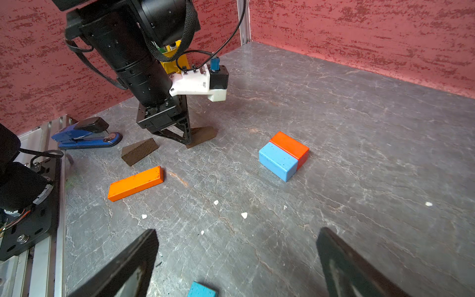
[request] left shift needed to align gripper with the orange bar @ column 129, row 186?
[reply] yes
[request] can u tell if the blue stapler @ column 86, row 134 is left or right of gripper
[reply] left
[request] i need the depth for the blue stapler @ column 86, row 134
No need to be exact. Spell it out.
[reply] fifteen inches
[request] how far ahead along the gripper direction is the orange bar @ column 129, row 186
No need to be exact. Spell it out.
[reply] six inches
